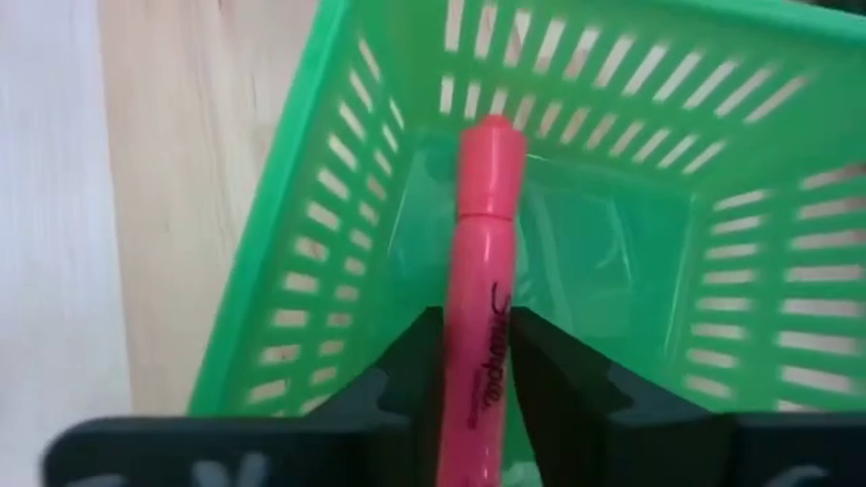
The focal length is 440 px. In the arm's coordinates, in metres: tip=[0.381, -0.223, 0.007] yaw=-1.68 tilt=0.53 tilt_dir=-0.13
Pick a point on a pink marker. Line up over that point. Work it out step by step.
Pink marker: pixel (487, 272)
Where the gripper would land: (476, 320)
Gap right in the image ≈ 0.001 m
Gap up in the image ≈ 0.009 m
Image right, in the arm's axes = (cos(yaw), sin(yaw)) = (cos(-1.68), sin(-1.68)) = (-0.109, -0.994)
Image up, in the arm's axes = (-sin(yaw), cos(yaw)) = (0.994, -0.109)
Move = gap right × image right + gap up × image up = 0.001 × (-0.109, -0.994) + 0.009 × (0.994, -0.109) = (0.009, -0.002) m
New position = tip + move = (0.381, -0.223) + (0.009, -0.002) = (0.390, -0.225) m
Distance to move = √(0.009² + (-0.002)²) = 0.009 m
Already lined up (within 0.02 m)? 0.009 < 0.02, so yes
